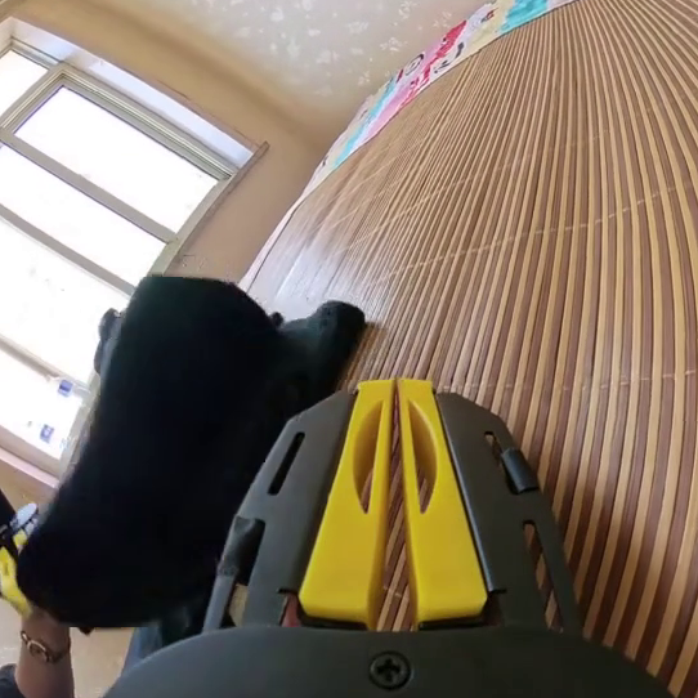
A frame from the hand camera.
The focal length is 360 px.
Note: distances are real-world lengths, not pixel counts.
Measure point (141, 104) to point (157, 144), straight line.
0.28 m
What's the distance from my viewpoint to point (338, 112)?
1.73 m
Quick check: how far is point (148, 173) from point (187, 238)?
0.58 m
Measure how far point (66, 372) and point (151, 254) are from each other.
0.76 m
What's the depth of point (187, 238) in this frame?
1.70 m
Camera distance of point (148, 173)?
1.80 m
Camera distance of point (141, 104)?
1.69 m
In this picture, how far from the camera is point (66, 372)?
1.57 m
